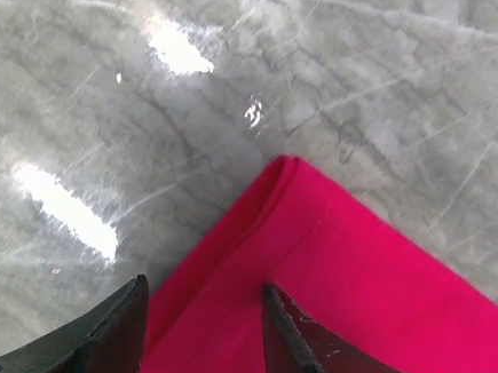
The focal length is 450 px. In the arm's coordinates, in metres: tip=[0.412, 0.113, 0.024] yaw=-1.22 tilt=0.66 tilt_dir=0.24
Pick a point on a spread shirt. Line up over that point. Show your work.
Spread shirt: at (361, 304)
Spot straight below the gripper: (203, 286)
Error right in the picture ≈ 0.056 m
Error up in the picture ≈ -0.008 m
Picture right, in the arm's axes = (cos(yaw), sin(yaw)) = (cos(-1.22), sin(-1.22)) = (0.344, -0.939)
Picture up, in the arm's axes = (-sin(yaw), cos(yaw)) = (0.939, 0.344)
Move = error right × picture right + error up × picture up = 0.056 × (0.344, -0.939) + (-0.008) × (0.939, 0.344) = (0.012, -0.055) m
New position = tip + move = (0.412, 0.113) + (0.012, -0.055) = (0.424, 0.058) m
Length of the move = √(0.012² + (-0.055)²) = 0.056 m
Lined up before the move (within 0.02 m)? 0.056 ≥ 0.02, so no
